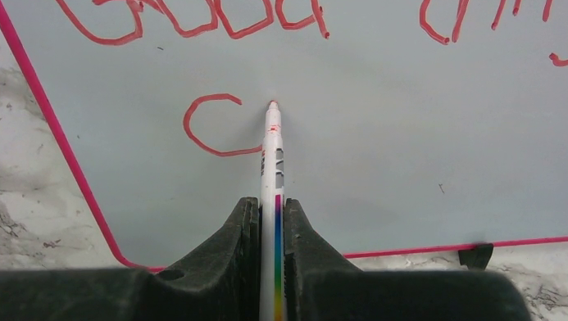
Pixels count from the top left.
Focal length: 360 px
Now find how far the spot at (429,108) is from the white marker at (271,160). (Unit: cm)
10.6
Estimate how far from the lens the spot at (429,108) is. (Unit: cm)
20.4
Tell me the distance from the viewpoint to the white marker at (271,160). (Unit: cm)
15.6
So is the spot at (124,237) further from the camera than 60 cm, would you say? Return a boolean.
false
Give me the range from the camera to the spot at (363,123). (Unit: cm)
20.7
which one closer to camera, the spot at (26,115) or the spot at (179,26)?
spot at (179,26)
